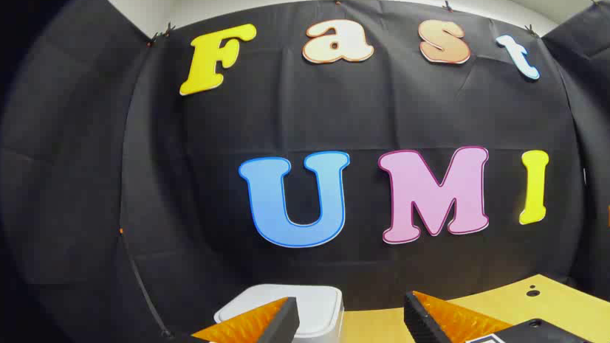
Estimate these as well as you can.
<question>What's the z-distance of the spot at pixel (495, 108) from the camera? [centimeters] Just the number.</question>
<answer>58</answer>
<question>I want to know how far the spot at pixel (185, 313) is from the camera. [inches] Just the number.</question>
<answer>26</answer>
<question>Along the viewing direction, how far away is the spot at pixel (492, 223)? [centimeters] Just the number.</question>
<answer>58</answer>
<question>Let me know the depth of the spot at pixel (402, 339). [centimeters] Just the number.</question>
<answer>48</answer>
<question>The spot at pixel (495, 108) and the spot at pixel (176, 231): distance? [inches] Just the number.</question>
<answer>48</answer>
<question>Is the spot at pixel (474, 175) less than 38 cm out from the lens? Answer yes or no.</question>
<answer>no</answer>
